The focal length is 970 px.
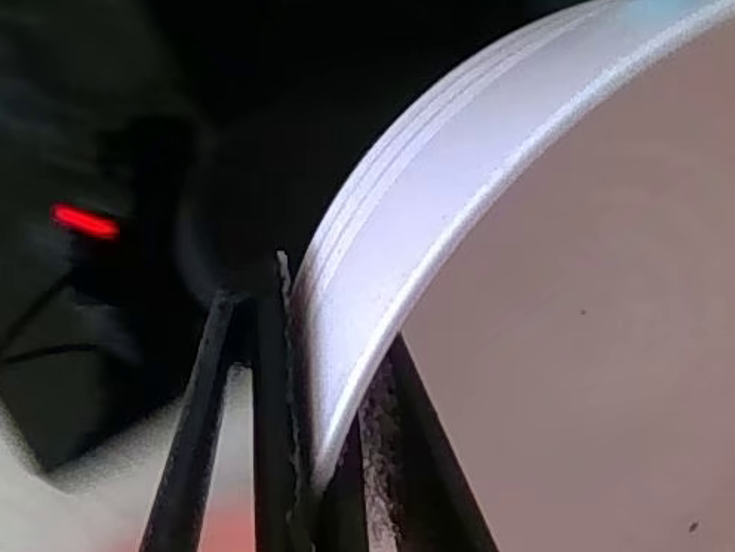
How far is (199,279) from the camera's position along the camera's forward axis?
0.310 meters

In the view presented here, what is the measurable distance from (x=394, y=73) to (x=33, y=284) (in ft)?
0.438

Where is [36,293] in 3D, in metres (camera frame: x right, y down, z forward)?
(-0.107, 0.005, 0.299)

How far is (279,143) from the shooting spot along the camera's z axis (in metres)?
0.312

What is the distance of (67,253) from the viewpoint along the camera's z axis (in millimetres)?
301

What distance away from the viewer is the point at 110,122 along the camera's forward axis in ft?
0.983

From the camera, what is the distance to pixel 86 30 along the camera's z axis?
0.968ft

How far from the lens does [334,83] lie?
0.313 m

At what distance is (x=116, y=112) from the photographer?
300mm

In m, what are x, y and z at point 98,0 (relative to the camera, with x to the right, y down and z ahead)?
(-0.084, -0.086, 0.295)

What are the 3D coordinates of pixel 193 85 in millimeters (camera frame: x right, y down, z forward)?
(-55, -60, 304)

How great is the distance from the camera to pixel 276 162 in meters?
0.313

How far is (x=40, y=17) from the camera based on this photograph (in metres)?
0.291
